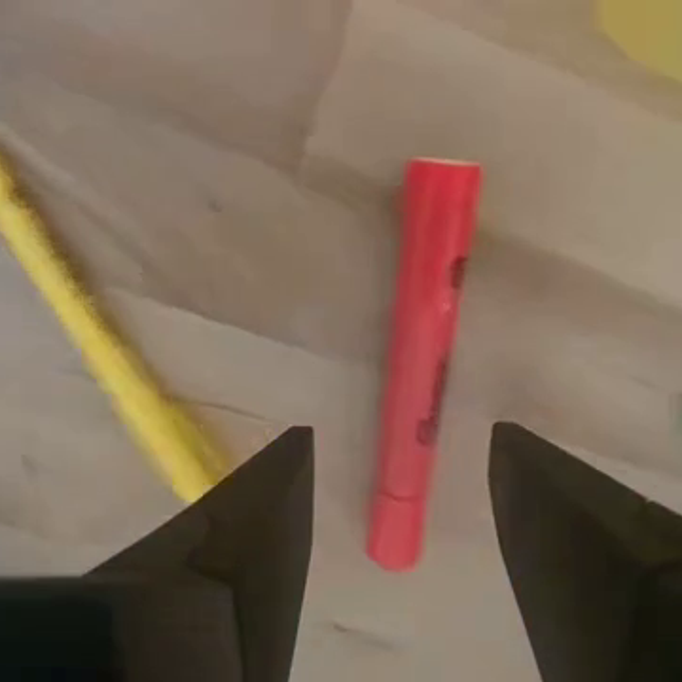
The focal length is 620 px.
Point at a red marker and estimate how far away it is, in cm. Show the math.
Position in the image: (423, 360)
Edges: (386, 362), (446, 368)
Size in the image = √((446 − 386)² + (368 − 362)²) = 60 px
Physical size ≈ 1.6 cm
Depth = focal length × physical size / size in the image = 620 × 1.6 / 60 = 16.5 cm
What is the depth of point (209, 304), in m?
0.173
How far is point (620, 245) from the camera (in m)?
0.167
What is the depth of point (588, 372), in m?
0.181
